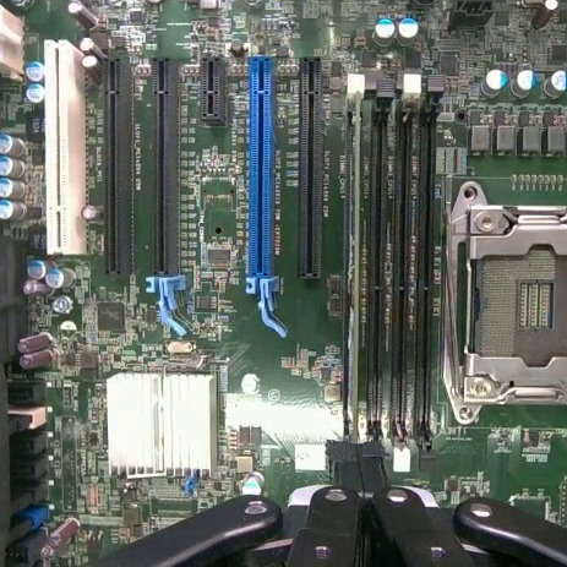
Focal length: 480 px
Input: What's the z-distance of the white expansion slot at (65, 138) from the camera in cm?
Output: 19.2 cm
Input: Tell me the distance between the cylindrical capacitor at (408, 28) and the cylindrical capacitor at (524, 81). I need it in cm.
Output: 5.2 cm
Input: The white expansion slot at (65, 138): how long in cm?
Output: 8.5 cm
